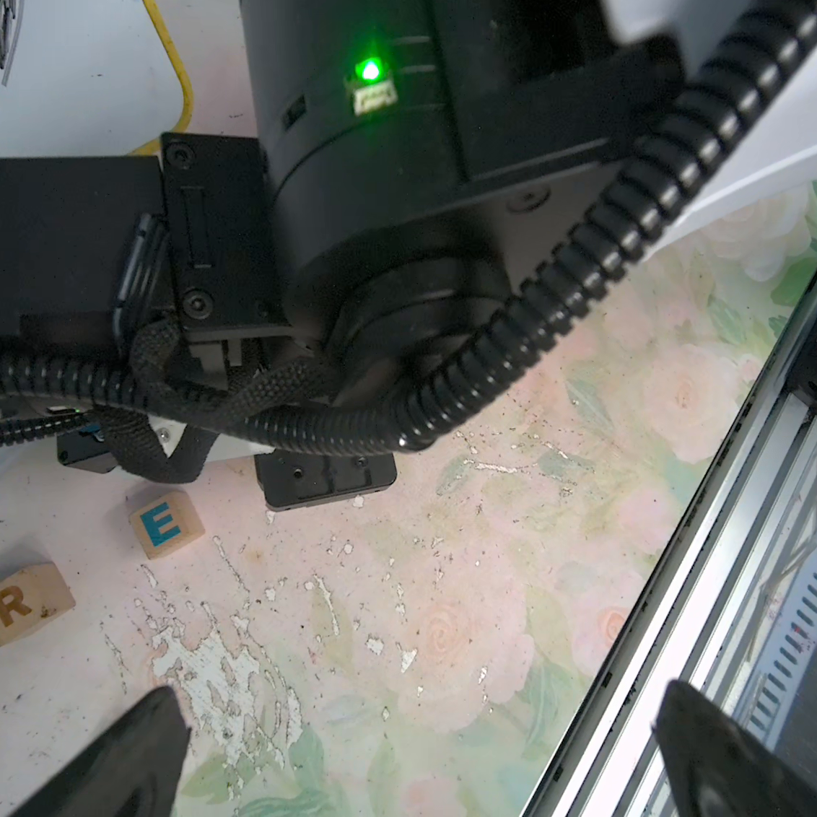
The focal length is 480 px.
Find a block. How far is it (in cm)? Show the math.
Position in the image: (27, 598)
Endpoints: (10, 576), (39, 628)
Size in the image = √((39 - 10)² + (628 - 576)²) = 60 px
Physical size ≈ 3.2 cm
Depth = focal length · physical size / size in the image = 480 · 3.2 / 60 = 25.6 cm
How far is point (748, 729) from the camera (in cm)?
36.7
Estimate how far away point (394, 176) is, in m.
0.08
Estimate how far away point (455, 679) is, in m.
0.33
